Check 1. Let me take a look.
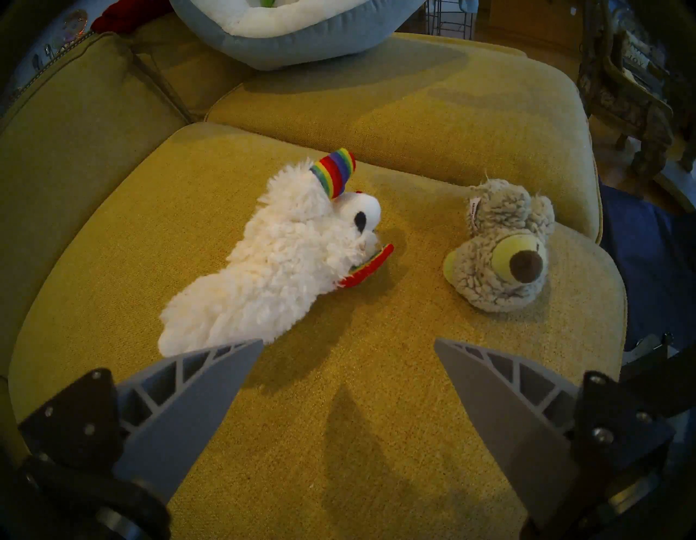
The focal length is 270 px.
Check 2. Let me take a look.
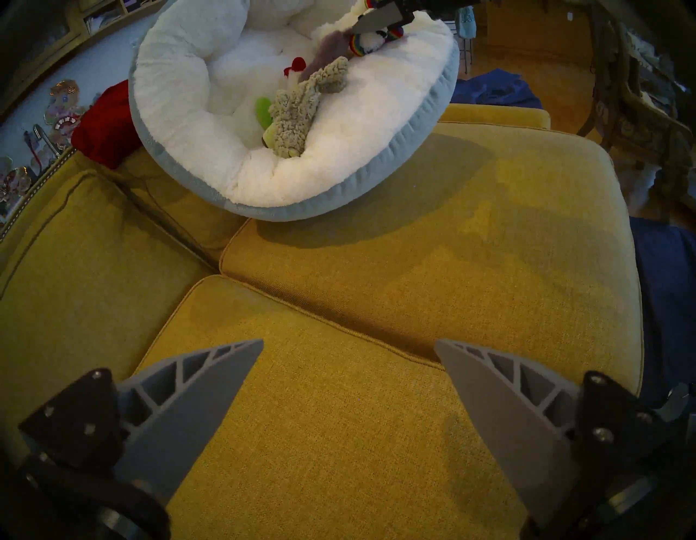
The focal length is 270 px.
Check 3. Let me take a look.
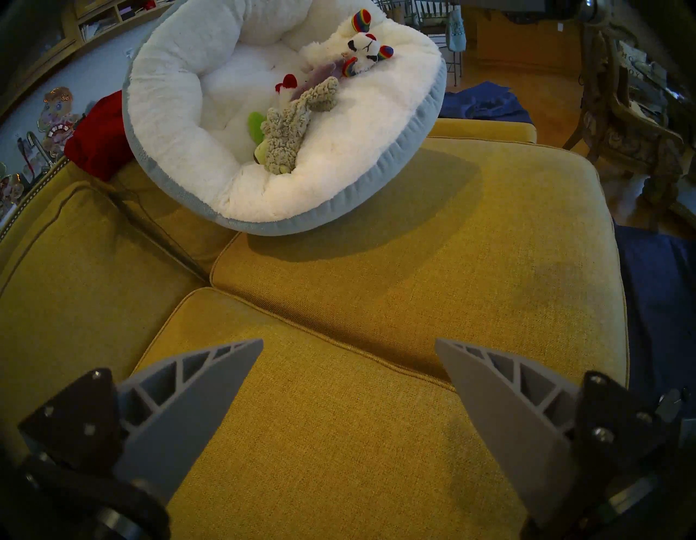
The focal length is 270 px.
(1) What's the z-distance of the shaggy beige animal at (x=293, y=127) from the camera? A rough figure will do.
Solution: 325 mm.
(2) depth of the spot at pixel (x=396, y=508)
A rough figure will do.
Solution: 203 mm.
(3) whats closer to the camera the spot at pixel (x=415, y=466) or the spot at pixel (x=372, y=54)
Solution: The spot at pixel (x=415, y=466).
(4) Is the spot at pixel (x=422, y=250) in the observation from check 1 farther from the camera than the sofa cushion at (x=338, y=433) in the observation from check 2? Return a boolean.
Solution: False
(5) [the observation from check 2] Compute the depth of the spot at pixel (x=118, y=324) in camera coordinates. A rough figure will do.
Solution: 372 mm.
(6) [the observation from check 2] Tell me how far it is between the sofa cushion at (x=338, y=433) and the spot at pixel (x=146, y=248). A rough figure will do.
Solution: 434 mm.
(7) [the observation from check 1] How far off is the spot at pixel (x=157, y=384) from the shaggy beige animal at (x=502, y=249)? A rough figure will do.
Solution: 177 mm.
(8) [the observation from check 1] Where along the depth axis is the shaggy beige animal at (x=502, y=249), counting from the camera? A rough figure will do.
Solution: 153 mm.
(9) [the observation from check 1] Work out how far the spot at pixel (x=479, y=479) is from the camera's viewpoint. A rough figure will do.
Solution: 128 mm.
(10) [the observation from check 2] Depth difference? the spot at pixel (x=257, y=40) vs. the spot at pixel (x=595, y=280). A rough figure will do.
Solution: 131 mm.
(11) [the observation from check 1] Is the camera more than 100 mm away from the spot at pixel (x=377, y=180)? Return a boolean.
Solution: True
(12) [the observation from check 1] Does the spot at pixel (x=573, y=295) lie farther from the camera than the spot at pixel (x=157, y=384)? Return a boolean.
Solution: True
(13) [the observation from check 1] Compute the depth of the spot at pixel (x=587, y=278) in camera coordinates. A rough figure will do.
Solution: 194 mm.
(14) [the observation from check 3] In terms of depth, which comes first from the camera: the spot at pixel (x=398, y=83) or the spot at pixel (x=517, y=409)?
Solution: The spot at pixel (x=517, y=409).
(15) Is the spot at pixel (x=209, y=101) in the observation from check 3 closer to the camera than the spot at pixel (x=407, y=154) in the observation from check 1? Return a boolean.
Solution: False
